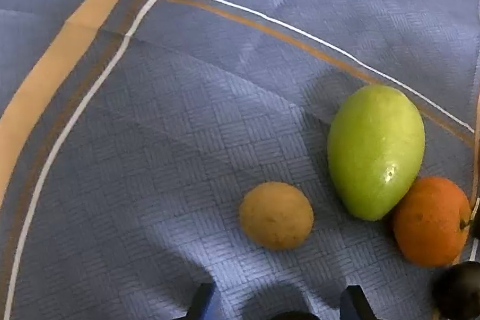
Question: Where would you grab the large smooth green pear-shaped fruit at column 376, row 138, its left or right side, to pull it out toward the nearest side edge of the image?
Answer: Right

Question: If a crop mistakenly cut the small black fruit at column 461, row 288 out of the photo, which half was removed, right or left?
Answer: Right

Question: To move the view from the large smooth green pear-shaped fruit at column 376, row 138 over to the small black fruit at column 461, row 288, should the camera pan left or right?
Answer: Right

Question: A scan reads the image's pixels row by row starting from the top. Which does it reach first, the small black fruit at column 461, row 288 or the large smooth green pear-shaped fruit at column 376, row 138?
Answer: The large smooth green pear-shaped fruit

